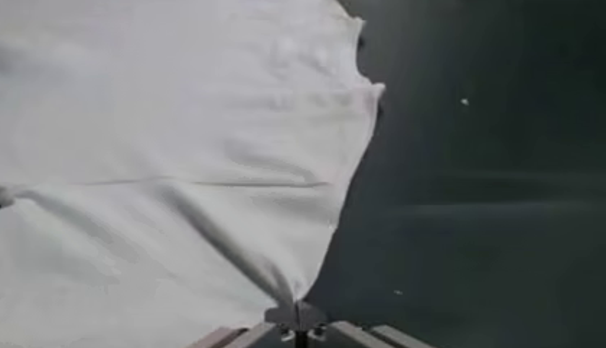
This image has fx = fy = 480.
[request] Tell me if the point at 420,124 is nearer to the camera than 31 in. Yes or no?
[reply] yes
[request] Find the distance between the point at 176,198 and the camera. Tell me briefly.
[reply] Relative to the camera, the point at 176,198 sits at a depth of 283 mm.
